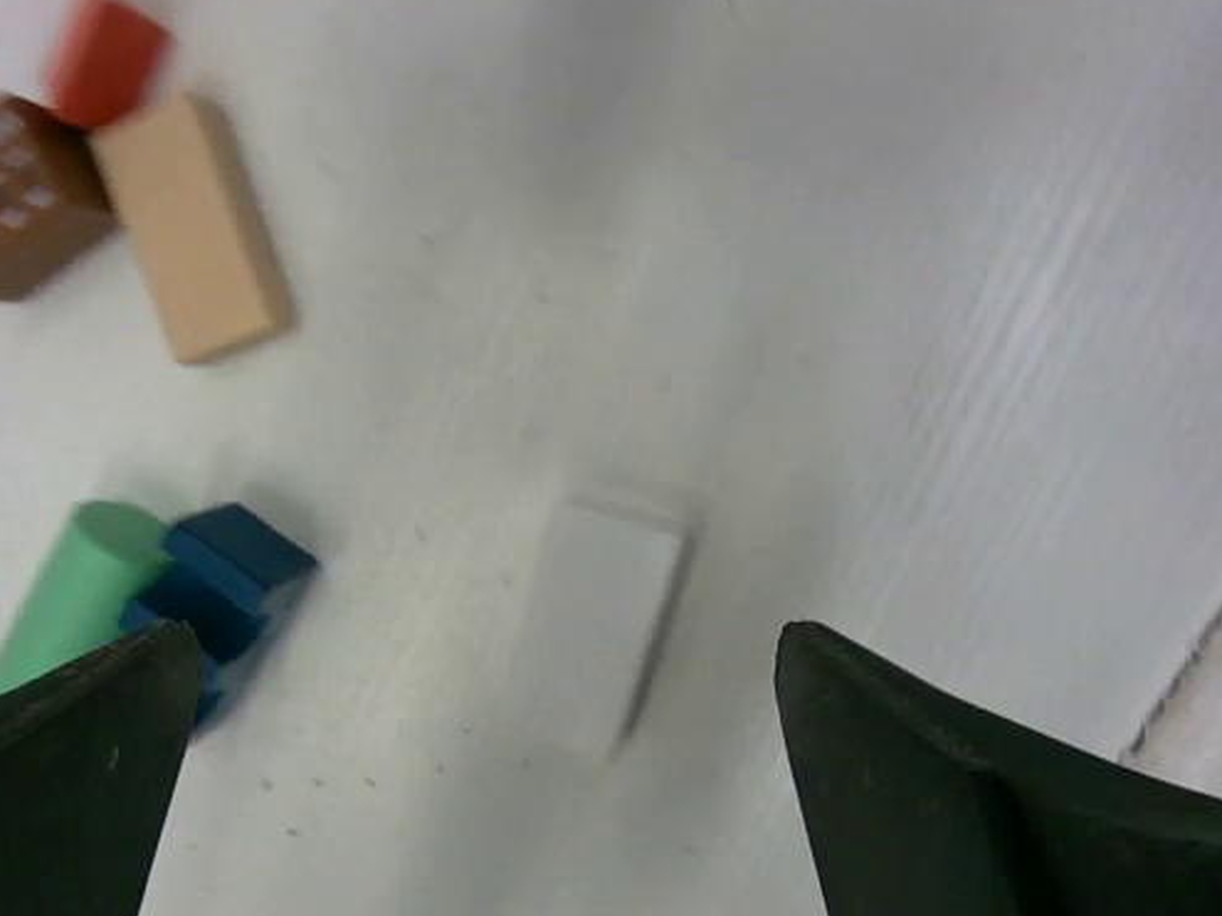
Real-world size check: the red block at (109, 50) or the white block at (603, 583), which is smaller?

red block

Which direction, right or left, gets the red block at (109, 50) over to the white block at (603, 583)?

right

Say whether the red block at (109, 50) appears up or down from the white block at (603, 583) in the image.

up

